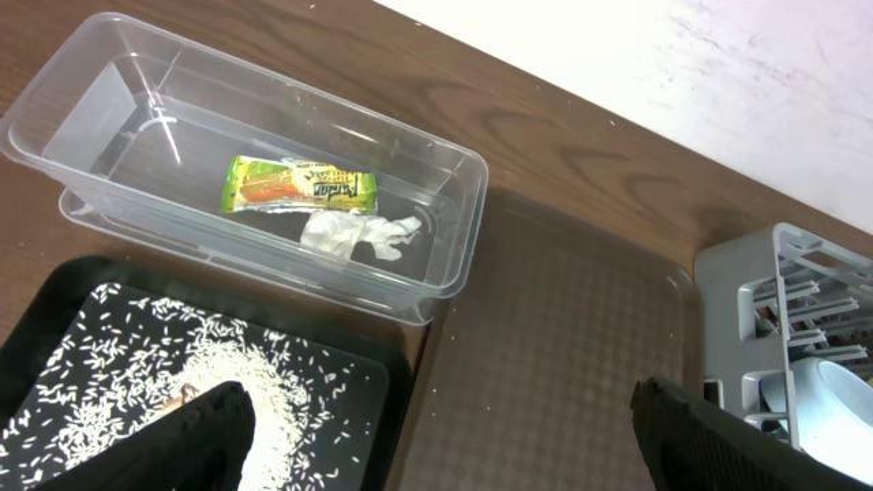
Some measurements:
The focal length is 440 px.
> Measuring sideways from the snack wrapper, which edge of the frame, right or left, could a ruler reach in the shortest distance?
left
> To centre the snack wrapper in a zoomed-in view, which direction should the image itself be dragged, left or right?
right
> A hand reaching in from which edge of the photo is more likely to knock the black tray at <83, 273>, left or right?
left
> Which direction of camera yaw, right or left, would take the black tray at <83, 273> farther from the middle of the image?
right
